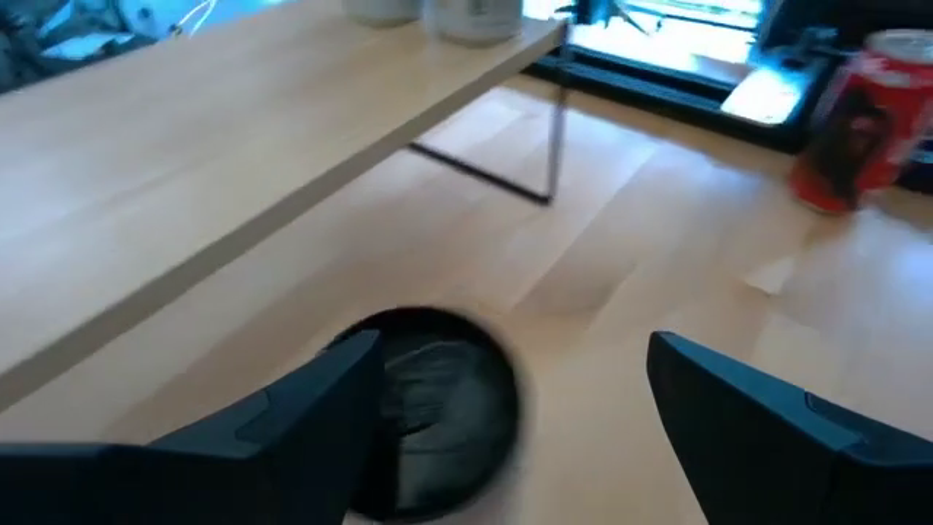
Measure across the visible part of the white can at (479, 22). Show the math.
Real size ≈ 4.9 cm
Opposite edges: (436, 22), (521, 22)
Size in the image = 521 − 436 = 85 px
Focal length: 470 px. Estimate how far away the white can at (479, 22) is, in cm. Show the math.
Depth = focal length × real size ÷ size in the image = 470 × 4.9 ÷ 85 = 27.1 cm
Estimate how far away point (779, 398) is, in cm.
7.0
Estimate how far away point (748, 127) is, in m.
0.45
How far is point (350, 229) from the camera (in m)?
0.39
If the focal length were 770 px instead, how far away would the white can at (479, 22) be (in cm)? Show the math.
Depth = focal length × real size ÷ size in the image = 770 × 4.9 ÷ 85 = 44.4 cm
